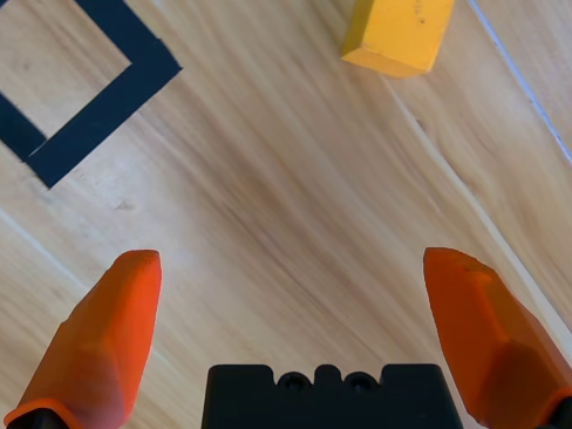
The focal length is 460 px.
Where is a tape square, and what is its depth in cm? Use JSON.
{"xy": [106, 113], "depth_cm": 25.5}
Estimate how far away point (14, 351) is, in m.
0.280
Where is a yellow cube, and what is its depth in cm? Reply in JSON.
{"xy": [400, 22], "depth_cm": 22.7}
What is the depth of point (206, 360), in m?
0.299
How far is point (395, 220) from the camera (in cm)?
29.4
